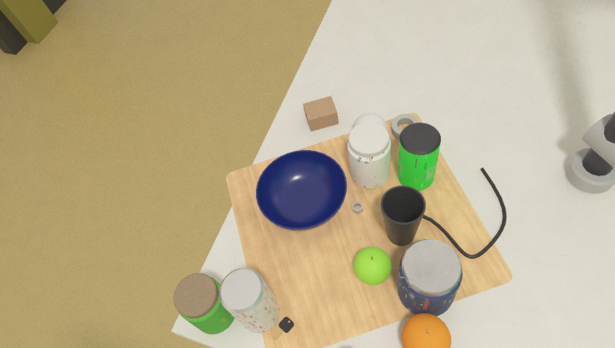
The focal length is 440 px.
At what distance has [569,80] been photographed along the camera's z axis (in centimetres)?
89.5

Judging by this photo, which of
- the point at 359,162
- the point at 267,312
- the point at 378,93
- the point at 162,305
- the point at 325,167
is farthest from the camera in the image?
the point at 162,305

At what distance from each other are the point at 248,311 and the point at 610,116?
0.62 metres

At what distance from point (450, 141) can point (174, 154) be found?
1234 mm

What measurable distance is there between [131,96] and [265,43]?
2.143 feet

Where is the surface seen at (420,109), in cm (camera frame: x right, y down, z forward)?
(23.2, -13.3, 90.9)

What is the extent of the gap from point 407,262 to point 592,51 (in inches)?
26.23

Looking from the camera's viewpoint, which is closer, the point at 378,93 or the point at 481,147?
the point at 481,147

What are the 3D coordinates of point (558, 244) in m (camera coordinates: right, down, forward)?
(0.406, 0.115, 0.721)

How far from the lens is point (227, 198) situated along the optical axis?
5.382 ft

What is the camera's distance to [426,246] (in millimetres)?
632

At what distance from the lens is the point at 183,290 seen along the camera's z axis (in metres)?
0.66

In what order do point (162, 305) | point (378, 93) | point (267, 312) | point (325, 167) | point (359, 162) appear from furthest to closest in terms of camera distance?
1. point (162, 305)
2. point (378, 93)
3. point (325, 167)
4. point (359, 162)
5. point (267, 312)

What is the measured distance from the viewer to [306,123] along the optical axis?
931 millimetres

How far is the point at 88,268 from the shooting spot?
1564 mm

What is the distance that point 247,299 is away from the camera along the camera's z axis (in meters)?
0.62

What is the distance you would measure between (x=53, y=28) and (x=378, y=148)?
2.33 m

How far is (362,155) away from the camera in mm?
739

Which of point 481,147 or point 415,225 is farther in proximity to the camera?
point 481,147

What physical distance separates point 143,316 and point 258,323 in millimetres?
931

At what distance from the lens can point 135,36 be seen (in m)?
2.24

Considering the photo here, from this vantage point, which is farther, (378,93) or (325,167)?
(378,93)

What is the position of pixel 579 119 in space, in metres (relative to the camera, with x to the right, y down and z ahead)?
(0.516, -0.104, 0.842)
